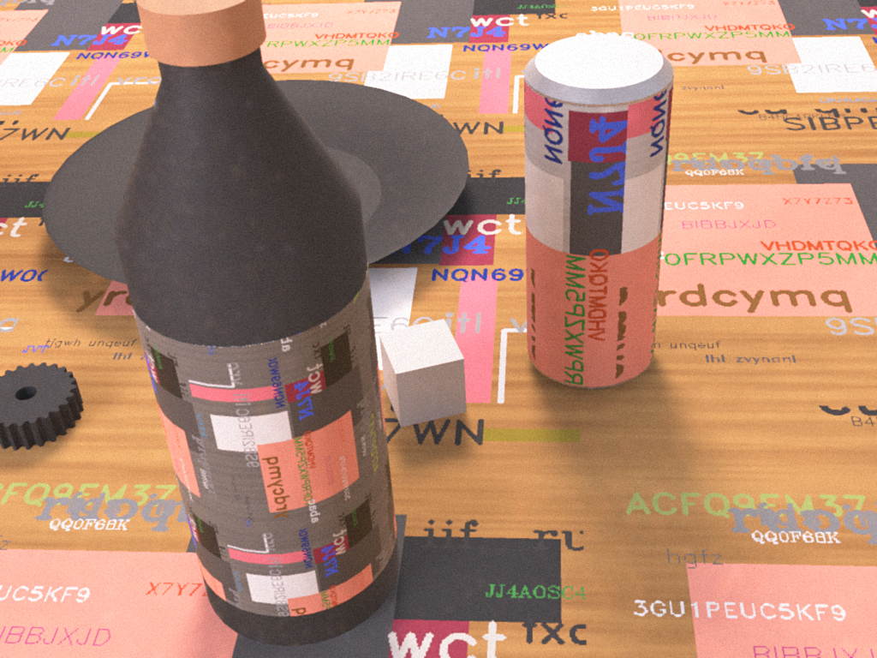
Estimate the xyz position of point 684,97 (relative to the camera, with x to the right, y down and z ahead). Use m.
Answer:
(0.143, -0.135, 0.686)

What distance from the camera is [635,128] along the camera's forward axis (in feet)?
1.341

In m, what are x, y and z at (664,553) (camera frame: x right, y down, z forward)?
(0.079, 0.078, 0.411)

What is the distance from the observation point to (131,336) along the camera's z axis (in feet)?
1.736

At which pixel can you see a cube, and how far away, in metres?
(423, 372), 0.457 metres

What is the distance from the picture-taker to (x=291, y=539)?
358 millimetres

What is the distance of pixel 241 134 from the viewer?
29.5 cm

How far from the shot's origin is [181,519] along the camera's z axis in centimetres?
43.6

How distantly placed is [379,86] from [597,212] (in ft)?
1.064

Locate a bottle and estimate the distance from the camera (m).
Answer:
(258, 333), 0.311 m

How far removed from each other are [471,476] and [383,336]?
6.9 centimetres

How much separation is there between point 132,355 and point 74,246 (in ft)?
0.244

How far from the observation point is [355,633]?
1.281ft

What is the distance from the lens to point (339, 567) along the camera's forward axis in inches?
14.67

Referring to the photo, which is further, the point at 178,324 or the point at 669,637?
the point at 669,637

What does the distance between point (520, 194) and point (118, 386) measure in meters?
0.228

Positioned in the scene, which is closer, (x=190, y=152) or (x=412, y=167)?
(x=190, y=152)

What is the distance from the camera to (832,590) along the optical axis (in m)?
0.394

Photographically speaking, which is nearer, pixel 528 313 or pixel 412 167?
pixel 528 313
